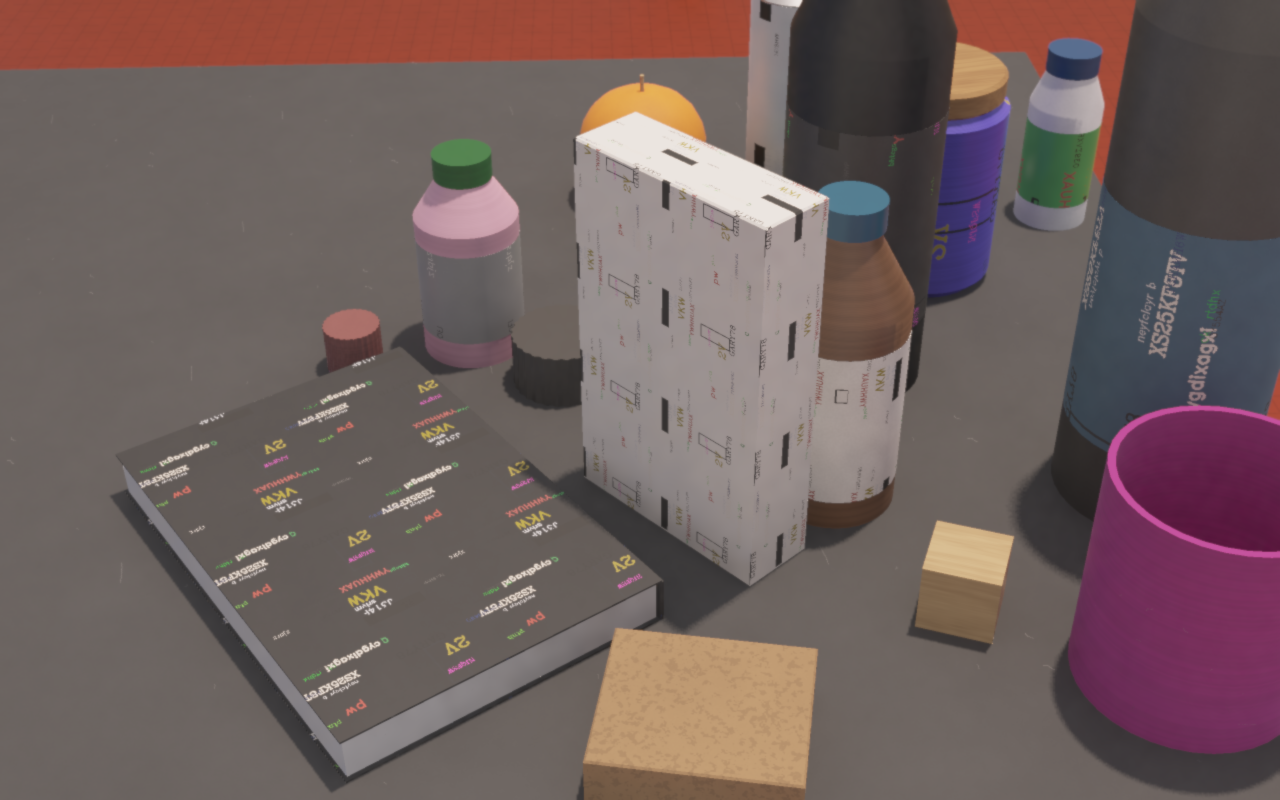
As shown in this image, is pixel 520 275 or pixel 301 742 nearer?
pixel 301 742

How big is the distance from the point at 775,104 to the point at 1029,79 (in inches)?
11.03

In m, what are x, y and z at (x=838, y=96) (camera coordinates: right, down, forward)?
(0.089, -0.136, 0.710)

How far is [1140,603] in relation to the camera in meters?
0.592

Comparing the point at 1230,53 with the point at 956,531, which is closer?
the point at 1230,53

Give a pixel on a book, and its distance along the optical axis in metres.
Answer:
[385, 555], 0.678 metres

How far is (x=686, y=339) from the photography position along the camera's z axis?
654 mm

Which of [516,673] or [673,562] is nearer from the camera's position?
[516,673]

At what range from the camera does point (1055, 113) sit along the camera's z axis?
909mm

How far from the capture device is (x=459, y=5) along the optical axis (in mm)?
3371

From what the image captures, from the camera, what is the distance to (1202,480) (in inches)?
25.53

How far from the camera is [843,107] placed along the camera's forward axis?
71.2 cm

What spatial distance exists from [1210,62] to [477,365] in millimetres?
397

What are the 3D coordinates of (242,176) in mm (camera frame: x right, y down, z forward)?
(-253, -142, 1012)

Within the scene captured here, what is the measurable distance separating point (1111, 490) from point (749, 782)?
0.173 meters

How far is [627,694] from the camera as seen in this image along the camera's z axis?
1.997ft

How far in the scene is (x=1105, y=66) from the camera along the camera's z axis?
3095mm

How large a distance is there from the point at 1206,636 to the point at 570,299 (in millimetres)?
418
